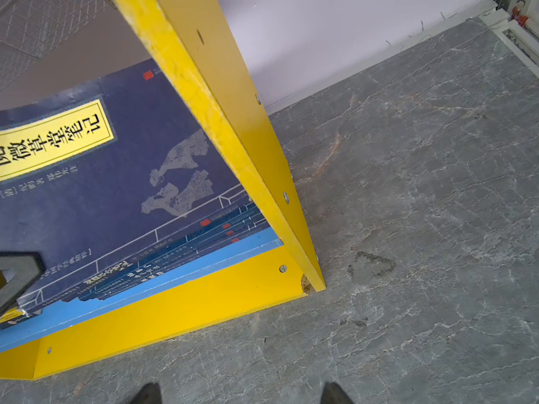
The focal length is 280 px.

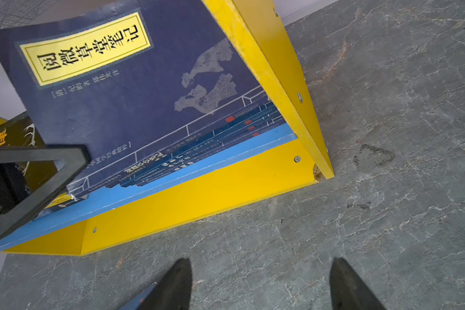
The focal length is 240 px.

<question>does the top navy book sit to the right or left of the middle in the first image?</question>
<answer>Left.</answer>
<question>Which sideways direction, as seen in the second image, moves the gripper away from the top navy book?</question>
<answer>Right.</answer>
